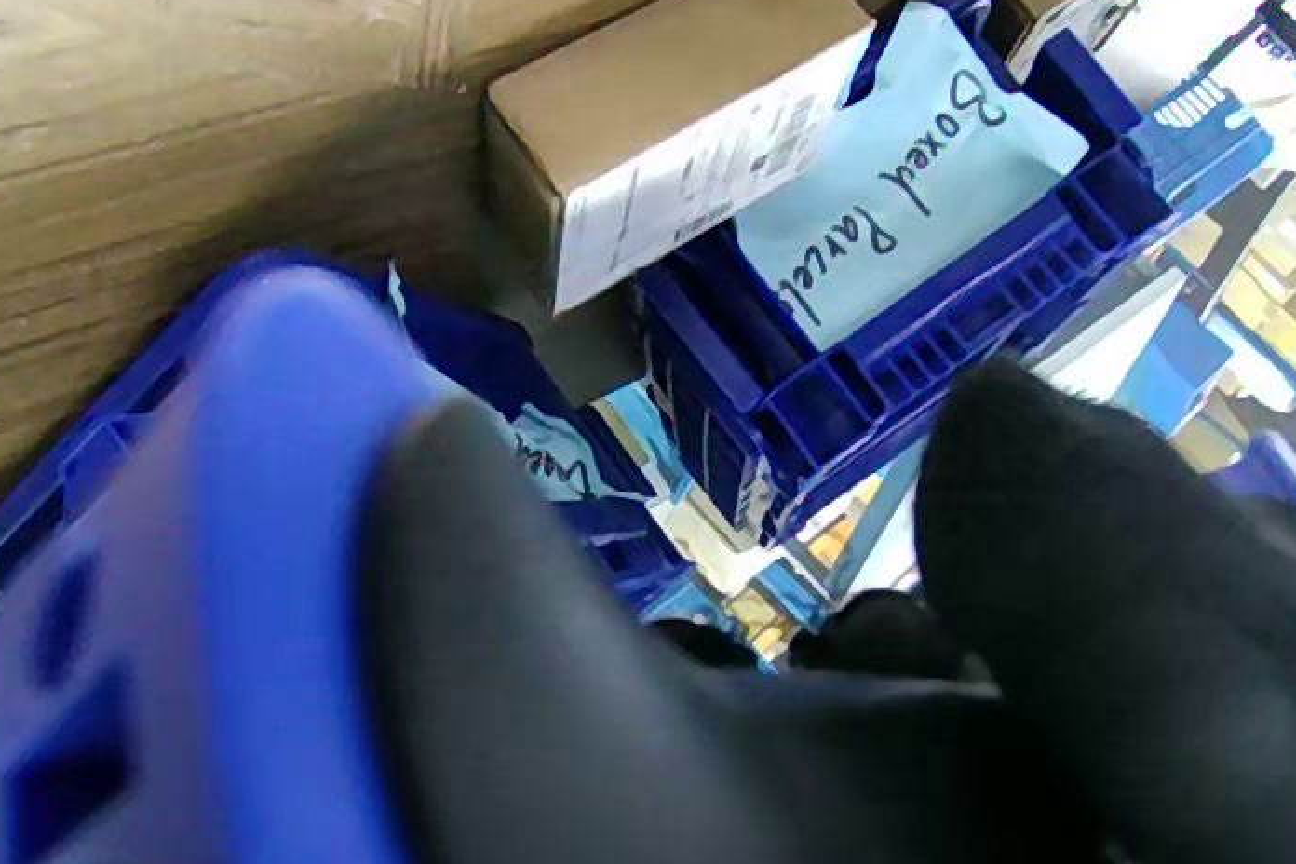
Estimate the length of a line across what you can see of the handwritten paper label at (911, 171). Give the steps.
Real size ≈ 12.7 cm
Opposite edges: (786, 310), (993, 82)
Size in the image = √((993 − 786)² + (310 − 82)²) = 308 px
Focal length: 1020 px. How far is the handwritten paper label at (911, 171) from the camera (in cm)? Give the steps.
Depth = focal length × real size ÷ size in the image = 1020 × 12.7 ÷ 308 = 42.1 cm
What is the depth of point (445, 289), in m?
0.41
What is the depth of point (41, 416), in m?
0.31
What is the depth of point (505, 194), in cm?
34.3
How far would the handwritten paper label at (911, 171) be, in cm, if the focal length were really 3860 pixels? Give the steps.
Depth = focal length × real size ÷ size in the image = 3860 × 12.7 ÷ 308 = 159.2 cm
